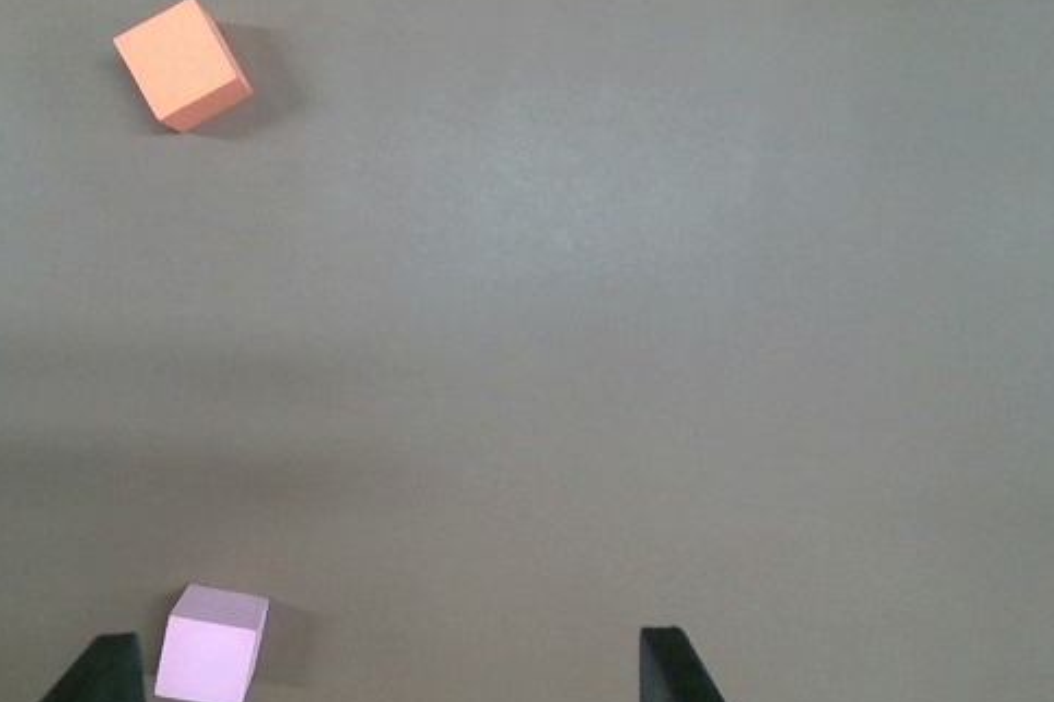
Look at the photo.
**How far from the camera would you say the orange block seen at (175,53) is? No need to be exact.**
About 55 centimetres from the camera.

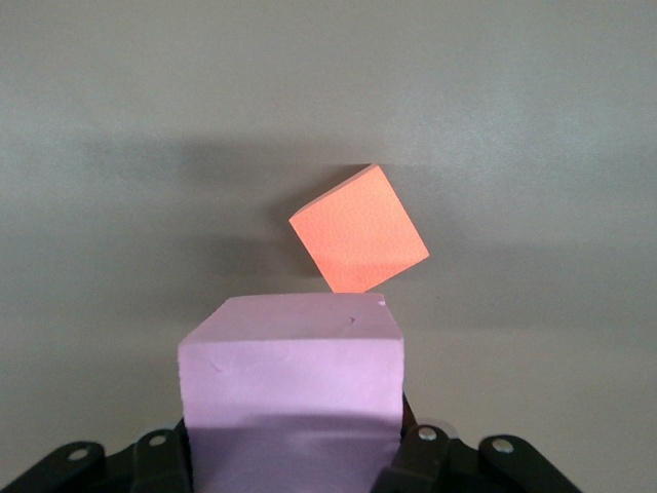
**How far from the camera would you say the pink block seen at (291,377) is? No need to be exact.**
About 11 centimetres from the camera.

